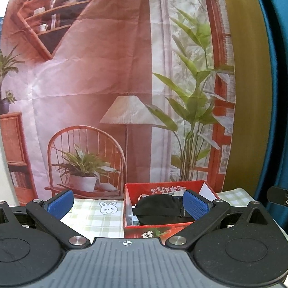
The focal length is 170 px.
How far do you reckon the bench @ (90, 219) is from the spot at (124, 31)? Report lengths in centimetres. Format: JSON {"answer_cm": 80.3}
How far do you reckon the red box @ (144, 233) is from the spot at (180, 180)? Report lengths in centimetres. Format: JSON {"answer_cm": 45.6}
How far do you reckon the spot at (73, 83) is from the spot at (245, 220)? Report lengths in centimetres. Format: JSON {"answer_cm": 79.5}
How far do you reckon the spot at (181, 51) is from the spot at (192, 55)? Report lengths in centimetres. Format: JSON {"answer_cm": 5.4}
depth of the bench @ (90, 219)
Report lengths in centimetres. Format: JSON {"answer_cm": 58.1}
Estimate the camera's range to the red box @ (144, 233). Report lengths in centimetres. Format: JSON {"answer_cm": 39.8}
